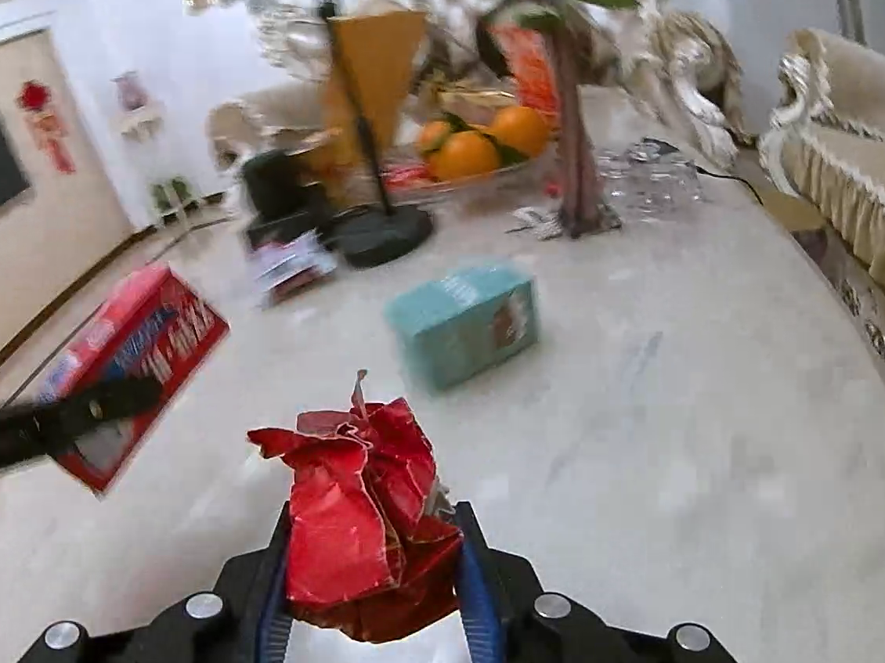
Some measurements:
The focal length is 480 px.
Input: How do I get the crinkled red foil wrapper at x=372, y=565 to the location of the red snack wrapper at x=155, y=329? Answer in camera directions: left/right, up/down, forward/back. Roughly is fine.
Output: Left by 10 cm; up by 6 cm; forward by 12 cm.
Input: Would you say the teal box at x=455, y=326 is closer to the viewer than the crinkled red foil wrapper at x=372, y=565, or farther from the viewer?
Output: Farther.
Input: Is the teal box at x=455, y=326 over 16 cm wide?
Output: No.
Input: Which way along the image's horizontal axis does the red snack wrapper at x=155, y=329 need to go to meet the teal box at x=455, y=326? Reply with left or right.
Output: Right.
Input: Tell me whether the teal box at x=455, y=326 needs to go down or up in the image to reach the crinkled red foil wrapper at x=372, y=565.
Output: Down.
